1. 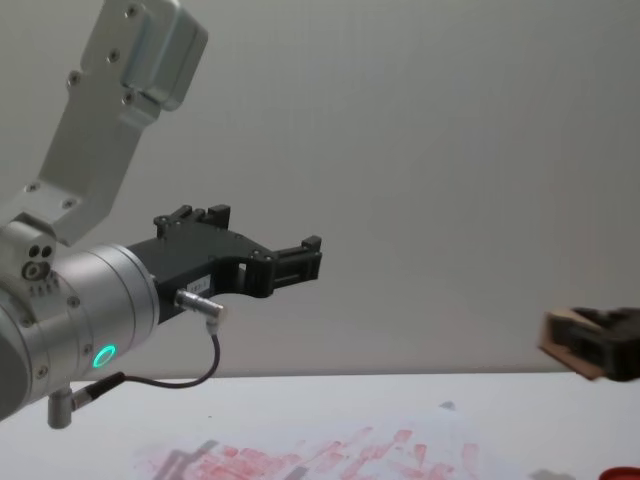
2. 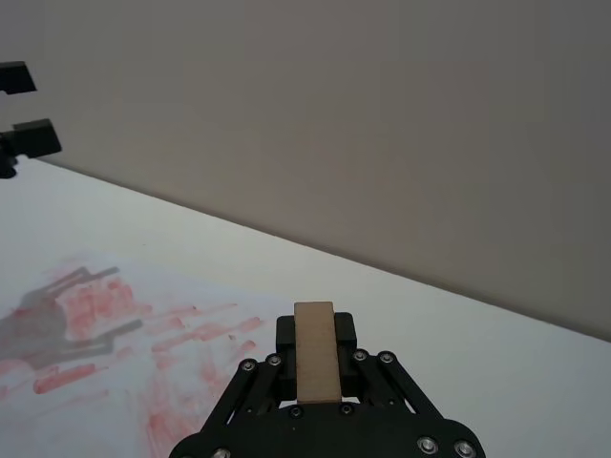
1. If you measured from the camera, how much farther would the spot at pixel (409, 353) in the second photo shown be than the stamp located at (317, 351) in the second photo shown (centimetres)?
18.0 cm.
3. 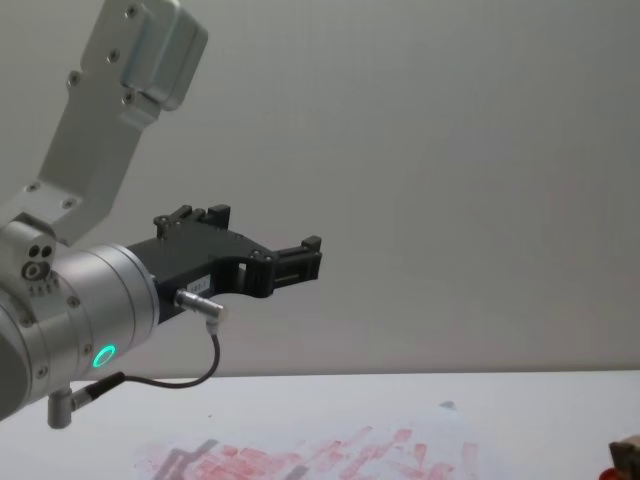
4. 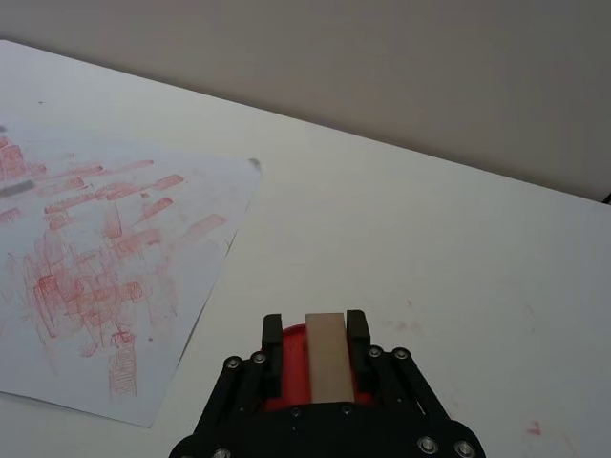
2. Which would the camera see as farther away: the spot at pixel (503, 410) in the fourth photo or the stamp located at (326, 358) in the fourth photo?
The spot at pixel (503, 410) in the fourth photo.
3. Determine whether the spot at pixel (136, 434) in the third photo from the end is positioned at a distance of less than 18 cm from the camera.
No.
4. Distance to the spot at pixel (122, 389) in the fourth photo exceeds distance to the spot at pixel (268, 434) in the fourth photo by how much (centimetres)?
8.5 cm.
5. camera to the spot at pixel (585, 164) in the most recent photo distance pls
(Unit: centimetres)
31.3 cm.
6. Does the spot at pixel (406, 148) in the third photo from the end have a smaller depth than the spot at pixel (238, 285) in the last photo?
No.
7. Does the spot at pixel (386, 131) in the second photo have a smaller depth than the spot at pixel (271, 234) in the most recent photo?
No.
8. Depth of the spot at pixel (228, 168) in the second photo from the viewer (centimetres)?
46.9 cm.
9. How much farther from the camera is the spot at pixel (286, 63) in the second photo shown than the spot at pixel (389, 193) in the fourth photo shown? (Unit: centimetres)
5.2 cm.
